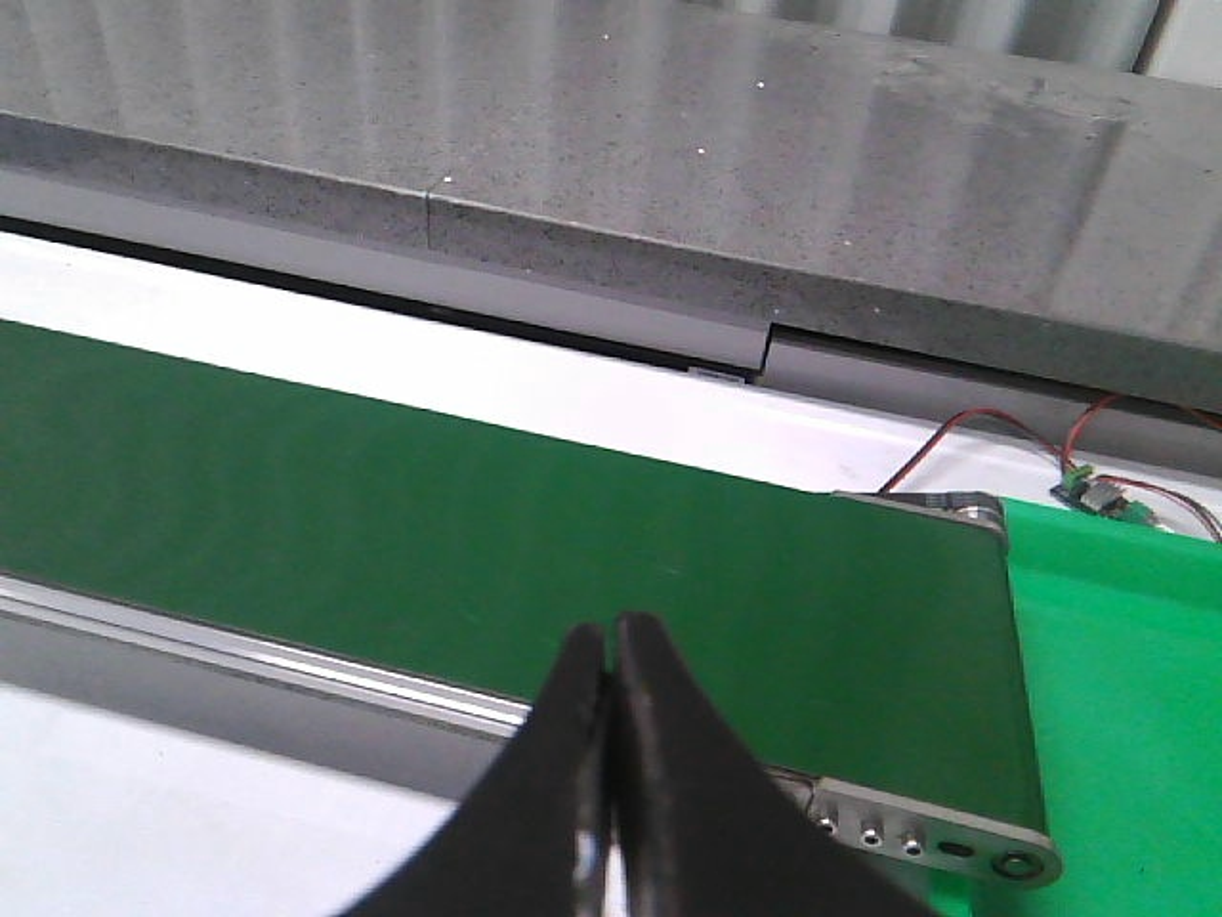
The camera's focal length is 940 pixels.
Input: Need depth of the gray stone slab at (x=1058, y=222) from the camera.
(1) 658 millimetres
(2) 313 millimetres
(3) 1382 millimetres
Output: (1)
